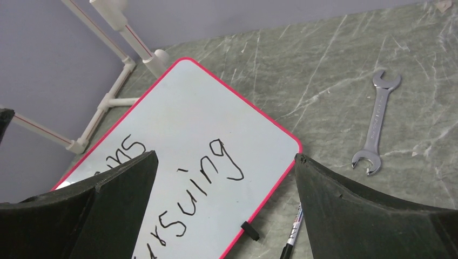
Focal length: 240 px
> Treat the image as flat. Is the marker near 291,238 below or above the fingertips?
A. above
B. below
B
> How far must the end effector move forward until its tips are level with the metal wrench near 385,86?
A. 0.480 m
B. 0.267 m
B
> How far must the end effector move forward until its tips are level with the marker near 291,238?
0.024 m
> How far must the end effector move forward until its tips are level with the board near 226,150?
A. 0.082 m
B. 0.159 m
B
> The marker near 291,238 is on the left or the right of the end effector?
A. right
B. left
A
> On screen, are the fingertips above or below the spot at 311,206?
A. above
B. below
A
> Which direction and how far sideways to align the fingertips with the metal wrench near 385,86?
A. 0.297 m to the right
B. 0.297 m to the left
A
